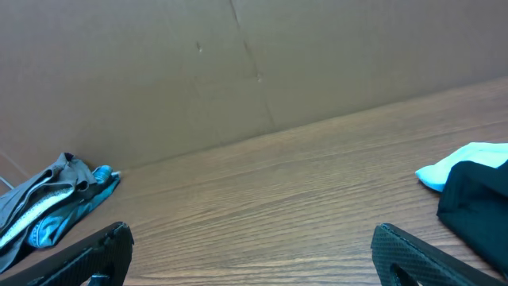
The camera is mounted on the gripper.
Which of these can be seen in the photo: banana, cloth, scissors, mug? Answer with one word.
Cloth
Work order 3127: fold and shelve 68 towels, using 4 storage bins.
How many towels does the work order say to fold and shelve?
68 towels
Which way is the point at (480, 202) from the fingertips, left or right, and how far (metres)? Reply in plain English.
That's 0.237 metres to the right.
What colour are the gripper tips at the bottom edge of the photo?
The gripper tips are black.
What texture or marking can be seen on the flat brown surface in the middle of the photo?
It has fine wood-like grain lines running across it.
